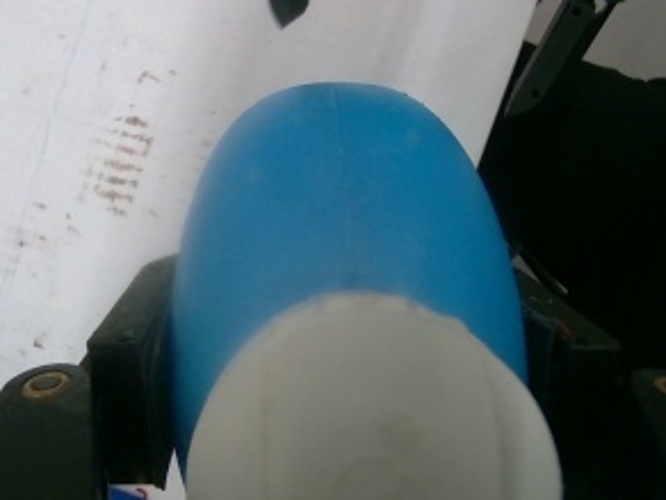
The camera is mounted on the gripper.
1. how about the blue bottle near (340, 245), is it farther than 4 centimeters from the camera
yes
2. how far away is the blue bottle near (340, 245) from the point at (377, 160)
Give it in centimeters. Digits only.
1.7
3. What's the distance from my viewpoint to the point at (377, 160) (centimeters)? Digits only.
7.7
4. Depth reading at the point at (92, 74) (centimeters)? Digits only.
34.4
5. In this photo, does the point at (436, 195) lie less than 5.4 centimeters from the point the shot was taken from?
no
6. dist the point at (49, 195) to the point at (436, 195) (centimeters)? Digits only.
35.2
